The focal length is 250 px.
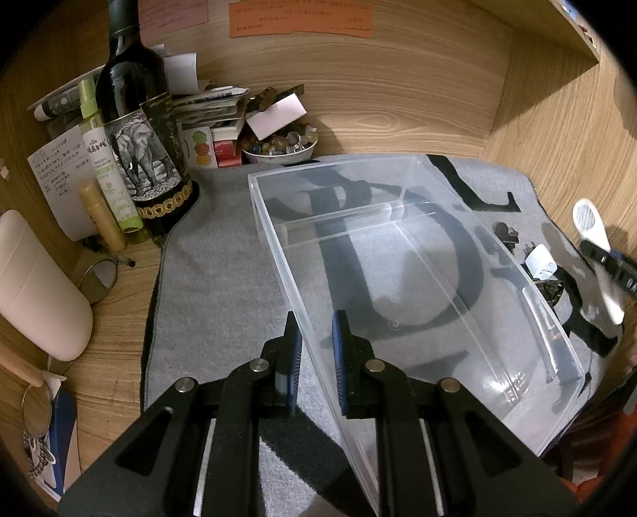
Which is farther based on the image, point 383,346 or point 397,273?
point 397,273

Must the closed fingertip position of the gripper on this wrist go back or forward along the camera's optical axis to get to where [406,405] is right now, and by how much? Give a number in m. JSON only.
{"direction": "back", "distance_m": 0.073}

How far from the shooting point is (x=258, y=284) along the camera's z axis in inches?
8.11

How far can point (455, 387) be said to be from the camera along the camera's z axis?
0.061 m

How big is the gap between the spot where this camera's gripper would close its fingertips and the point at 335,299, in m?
0.069

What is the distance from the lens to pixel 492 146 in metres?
0.407

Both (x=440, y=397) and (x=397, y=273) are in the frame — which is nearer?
(x=440, y=397)

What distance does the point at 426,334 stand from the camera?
17.8 centimetres

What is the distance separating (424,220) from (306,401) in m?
0.212

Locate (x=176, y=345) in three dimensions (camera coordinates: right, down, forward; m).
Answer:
(-0.114, 0.071, 0.164)

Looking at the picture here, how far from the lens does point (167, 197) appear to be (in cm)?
19.6

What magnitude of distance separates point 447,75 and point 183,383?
0.524 meters

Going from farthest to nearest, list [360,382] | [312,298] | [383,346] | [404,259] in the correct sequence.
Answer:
[404,259] > [312,298] > [383,346] > [360,382]

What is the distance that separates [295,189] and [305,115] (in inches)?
8.54

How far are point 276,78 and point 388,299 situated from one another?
336mm

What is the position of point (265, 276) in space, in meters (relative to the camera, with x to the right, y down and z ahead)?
(-0.046, 0.017, 0.211)

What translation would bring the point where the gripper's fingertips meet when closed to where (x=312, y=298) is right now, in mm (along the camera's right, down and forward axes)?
(-4, -2, 67)

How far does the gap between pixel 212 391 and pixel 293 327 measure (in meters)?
0.045

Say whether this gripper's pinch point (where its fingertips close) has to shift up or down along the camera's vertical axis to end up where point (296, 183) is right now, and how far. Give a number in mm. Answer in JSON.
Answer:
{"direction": "up", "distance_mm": 97}

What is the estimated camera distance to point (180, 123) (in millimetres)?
201

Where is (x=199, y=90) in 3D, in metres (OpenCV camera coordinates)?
(-0.134, -0.189, 0.205)

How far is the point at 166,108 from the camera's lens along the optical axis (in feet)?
0.492

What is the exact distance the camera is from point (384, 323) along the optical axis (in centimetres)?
18.4

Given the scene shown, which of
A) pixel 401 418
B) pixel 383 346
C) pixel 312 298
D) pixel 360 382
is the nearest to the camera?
pixel 401 418

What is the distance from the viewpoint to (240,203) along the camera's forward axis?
260mm

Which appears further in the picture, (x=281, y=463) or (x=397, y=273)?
(x=397, y=273)

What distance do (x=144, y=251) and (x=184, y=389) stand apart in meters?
0.248
